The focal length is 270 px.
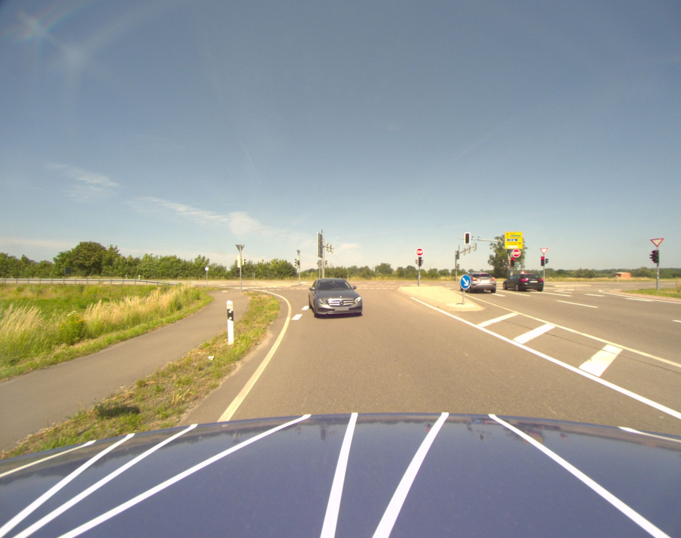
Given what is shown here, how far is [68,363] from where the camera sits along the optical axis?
643cm

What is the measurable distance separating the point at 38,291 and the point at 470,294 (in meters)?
51.5

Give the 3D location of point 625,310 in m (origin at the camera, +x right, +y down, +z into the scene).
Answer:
(11.27, 1.63, 9.88)

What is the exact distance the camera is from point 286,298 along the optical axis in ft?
64.3

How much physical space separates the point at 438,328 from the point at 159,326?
33.8ft

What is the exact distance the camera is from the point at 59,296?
34.6 m

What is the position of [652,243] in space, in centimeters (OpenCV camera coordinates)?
(2764, -226, 2222)

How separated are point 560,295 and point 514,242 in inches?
598

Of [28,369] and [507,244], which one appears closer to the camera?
[28,369]

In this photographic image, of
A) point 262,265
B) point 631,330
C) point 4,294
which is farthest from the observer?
point 262,265

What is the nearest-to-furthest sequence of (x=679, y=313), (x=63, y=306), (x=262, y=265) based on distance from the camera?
(x=679, y=313) < (x=63, y=306) < (x=262, y=265)

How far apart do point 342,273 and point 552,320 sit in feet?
161

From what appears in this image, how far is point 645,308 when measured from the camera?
1028 centimetres

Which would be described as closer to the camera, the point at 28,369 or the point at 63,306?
the point at 28,369

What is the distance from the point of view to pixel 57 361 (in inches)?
252

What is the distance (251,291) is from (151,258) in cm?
5417

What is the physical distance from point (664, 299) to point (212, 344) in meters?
21.5

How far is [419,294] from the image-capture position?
18080 mm

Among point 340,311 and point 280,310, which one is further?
point 280,310

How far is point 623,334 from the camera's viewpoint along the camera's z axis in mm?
6319

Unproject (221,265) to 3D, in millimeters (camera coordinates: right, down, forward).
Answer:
(-27336, -716, 63659)

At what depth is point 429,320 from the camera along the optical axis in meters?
9.34

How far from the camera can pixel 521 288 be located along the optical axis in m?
19.3
